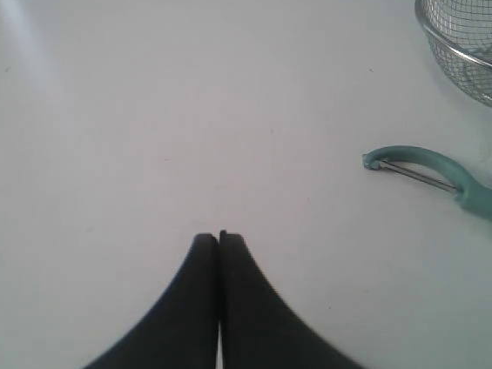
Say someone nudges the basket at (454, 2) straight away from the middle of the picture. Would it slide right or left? right
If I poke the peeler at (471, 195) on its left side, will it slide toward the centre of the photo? no
